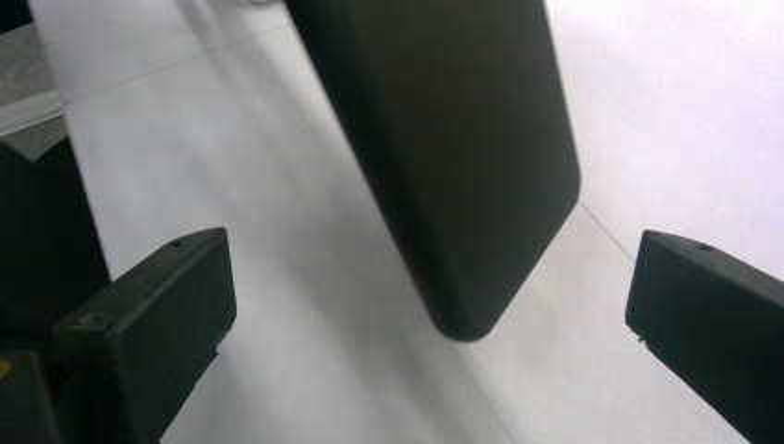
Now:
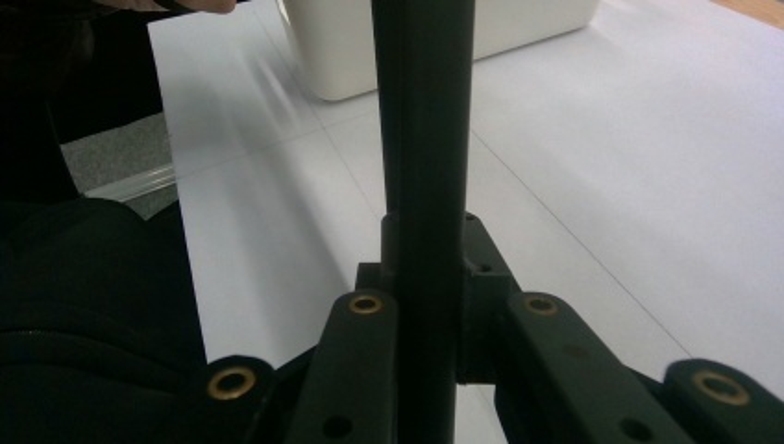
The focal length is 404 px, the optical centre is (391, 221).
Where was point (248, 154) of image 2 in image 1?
[159, 71]
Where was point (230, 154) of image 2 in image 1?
[134, 71]
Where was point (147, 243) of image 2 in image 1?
[35, 190]
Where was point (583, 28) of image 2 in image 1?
out of view
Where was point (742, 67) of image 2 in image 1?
out of view
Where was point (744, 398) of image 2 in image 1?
on the gripper
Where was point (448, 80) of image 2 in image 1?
moved
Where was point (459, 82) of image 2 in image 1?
moved
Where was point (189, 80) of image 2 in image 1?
out of view
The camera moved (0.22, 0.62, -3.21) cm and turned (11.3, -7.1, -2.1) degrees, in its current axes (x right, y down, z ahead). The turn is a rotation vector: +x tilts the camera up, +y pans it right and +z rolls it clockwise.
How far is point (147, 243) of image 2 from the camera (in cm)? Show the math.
Same point in image 1: (35, 190)
Lens distortion: small
Without the rotation = (35, 190) rotated by (-11.3, 7.1, 2.1) degrees = (115, 258)
Parallax in x = 115 - 147 = -32 px
Pixels from centre = 115 - 391 = -276 px
Depth = (focal length * move right - pixels from centre * move ahead) / parallax = (404 * 0.22 - (-276) * (-3.21)) / (-32) = (88.88 - 885.96) / (-32) = -797.08 / (-32) = 24.9 cm
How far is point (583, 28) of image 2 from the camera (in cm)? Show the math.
Same point in image 1: out of view, so can't triangulate
Estimated depth: about 36.5 cm
